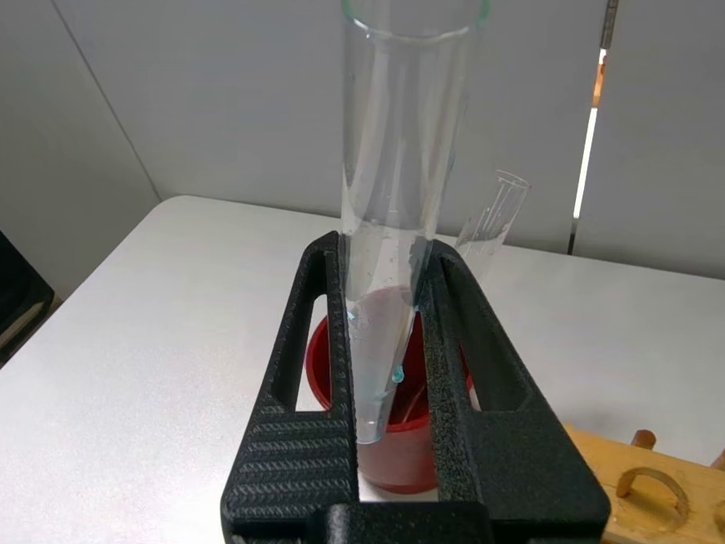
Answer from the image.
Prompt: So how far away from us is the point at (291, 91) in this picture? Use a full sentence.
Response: The image puts the point at (291, 91) at a depth of 39.3 cm.

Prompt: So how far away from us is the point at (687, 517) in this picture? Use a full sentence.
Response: The image puts the point at (687, 517) at a depth of 18.8 cm.

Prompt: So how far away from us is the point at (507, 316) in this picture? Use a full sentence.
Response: The image puts the point at (507, 316) at a depth of 36.9 cm.

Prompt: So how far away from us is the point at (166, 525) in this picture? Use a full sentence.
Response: The image puts the point at (166, 525) at a depth of 29.9 cm.

